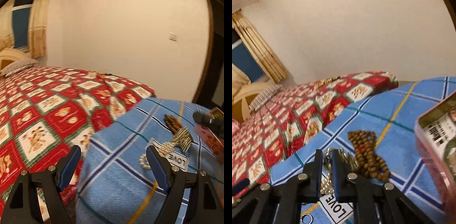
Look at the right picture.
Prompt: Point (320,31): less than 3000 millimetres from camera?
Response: Yes.

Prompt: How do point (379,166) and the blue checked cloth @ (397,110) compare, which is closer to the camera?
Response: Point (379,166).

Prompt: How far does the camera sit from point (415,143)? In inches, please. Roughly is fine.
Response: 5 inches.

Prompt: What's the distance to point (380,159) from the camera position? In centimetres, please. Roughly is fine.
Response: 14 centimetres.

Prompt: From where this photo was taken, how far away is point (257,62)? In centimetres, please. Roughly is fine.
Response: 152 centimetres.

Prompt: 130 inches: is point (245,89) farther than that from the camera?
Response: No.

